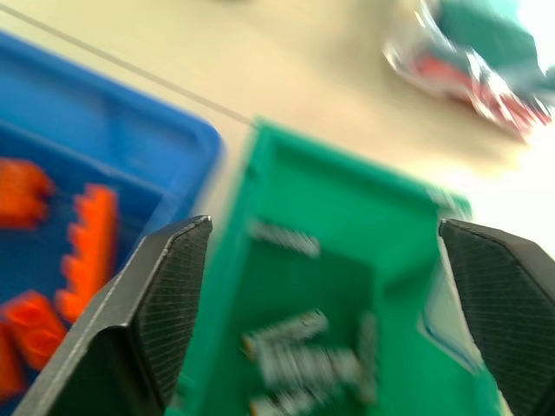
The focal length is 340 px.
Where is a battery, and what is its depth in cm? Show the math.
Position in the image: (303, 327)
Edges: (243, 348), (327, 319)
Span in the image = sqrt((327 - 243)**2 + (348 - 319)**2) = 89 px
True span ~ 5.4 cm
Depth = focal length * true span / span in the image = 340 * 5.4 / 89 = 20.6 cm
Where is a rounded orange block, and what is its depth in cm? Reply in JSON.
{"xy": [37, 329], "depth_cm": 15.3}
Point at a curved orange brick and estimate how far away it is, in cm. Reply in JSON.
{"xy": [88, 269], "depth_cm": 16.2}
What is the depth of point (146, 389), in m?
0.062
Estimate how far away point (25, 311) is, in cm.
15.5
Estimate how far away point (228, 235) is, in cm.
14.9
